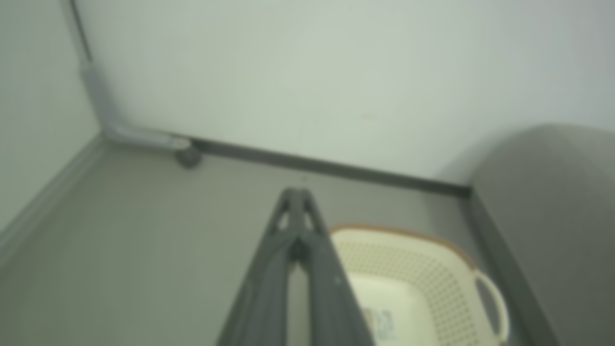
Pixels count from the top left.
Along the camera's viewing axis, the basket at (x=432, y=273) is 52 cm out.
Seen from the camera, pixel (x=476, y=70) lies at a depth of 56 cm.
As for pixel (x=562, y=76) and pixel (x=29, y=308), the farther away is pixel (x=562, y=76).
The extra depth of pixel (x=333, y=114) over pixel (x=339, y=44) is 10 cm.
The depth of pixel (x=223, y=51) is 56 cm.
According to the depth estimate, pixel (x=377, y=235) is 48 cm from the camera.
